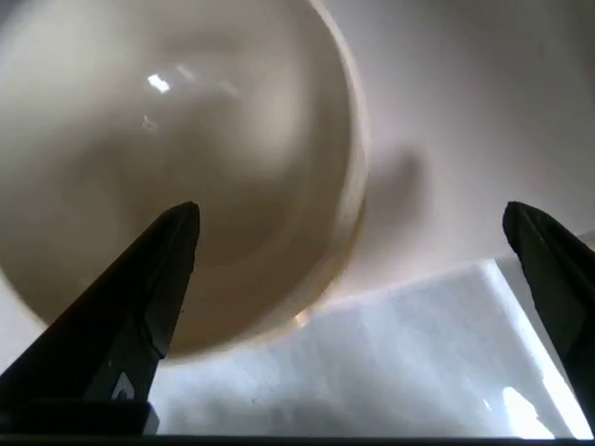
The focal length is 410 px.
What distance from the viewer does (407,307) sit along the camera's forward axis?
0.57 meters

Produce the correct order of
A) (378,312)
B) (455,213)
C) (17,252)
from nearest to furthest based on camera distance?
(17,252), (455,213), (378,312)

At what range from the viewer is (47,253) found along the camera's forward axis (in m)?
0.18

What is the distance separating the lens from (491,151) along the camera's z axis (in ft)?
1.39

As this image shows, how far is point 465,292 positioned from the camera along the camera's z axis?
55.5 cm

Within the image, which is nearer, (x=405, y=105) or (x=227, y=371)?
(x=405, y=105)

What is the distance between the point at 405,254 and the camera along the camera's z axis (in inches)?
17.74

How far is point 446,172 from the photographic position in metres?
0.44

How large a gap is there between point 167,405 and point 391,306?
0.38 m

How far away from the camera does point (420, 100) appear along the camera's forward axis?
44.0 cm

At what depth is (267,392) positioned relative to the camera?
0.61 metres

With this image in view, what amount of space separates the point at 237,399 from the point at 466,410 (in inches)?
13.11

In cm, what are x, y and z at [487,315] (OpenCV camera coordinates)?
(26.5, 12.9, 54.7)

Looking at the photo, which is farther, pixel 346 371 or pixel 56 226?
pixel 346 371

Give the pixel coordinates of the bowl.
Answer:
[165,161]

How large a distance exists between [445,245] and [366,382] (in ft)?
0.84

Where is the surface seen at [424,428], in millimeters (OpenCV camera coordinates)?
(179, 290, 559)

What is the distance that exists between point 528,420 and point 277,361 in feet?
1.17
